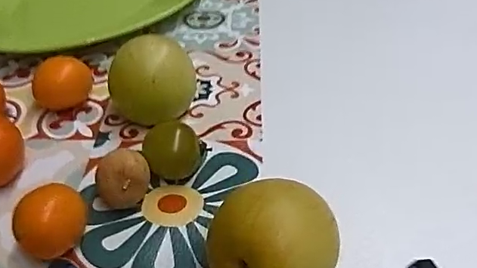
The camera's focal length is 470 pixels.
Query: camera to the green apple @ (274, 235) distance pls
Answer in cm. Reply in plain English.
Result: That's 15.3 cm.
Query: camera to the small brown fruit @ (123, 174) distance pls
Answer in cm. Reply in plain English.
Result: That's 20.1 cm.
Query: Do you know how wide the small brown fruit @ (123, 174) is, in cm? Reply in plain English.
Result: roughly 2.4 cm
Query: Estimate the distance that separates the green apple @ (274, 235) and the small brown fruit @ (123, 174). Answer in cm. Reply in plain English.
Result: I get 8.1 cm.
